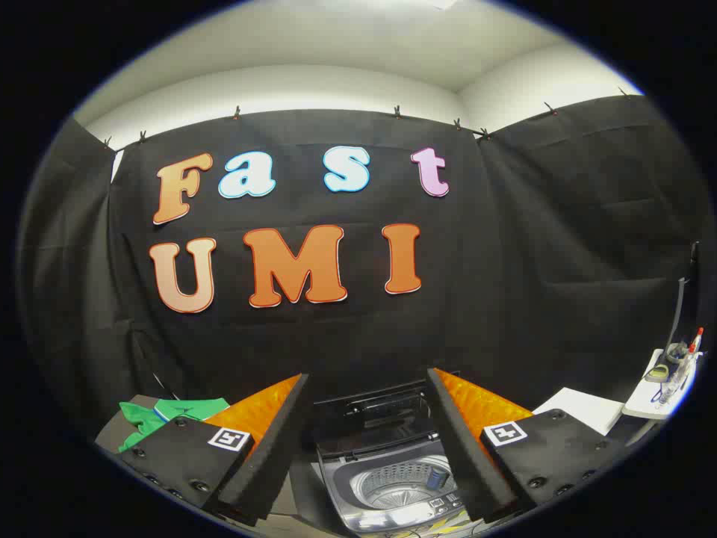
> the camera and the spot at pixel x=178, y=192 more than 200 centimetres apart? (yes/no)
no
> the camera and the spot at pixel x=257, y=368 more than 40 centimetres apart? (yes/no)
yes
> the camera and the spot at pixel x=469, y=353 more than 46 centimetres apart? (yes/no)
yes
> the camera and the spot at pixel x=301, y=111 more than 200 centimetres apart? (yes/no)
no
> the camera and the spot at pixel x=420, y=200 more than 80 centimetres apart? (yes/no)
yes
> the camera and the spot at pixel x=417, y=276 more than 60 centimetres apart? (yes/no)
yes
